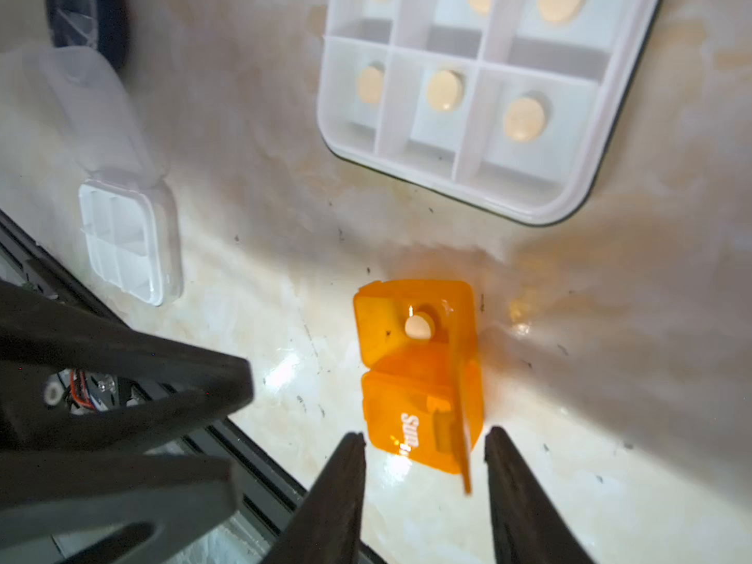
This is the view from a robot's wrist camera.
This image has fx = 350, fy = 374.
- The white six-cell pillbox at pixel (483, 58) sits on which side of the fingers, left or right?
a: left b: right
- b
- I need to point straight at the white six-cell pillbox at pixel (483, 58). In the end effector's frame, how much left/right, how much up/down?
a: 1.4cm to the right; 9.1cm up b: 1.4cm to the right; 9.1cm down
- a
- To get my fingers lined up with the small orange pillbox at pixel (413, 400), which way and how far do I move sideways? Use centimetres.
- 0.6cm to the left
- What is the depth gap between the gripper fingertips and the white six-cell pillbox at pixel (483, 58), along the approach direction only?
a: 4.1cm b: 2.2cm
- a
